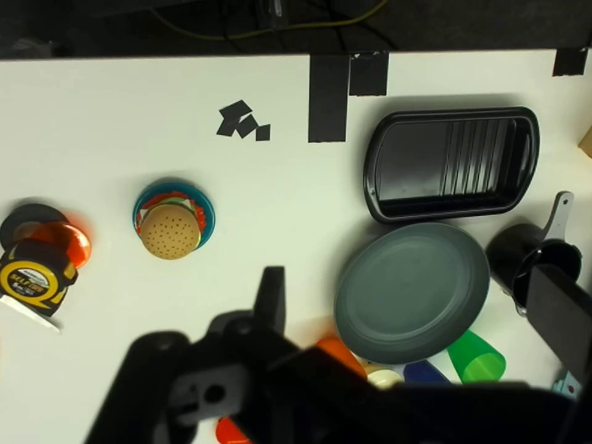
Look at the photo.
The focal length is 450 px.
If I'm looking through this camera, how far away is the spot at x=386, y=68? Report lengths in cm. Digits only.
57.0
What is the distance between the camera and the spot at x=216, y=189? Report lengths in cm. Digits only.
58.9
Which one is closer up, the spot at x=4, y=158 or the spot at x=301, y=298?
spot at x=4, y=158
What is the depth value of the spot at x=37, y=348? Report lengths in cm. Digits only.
62.8
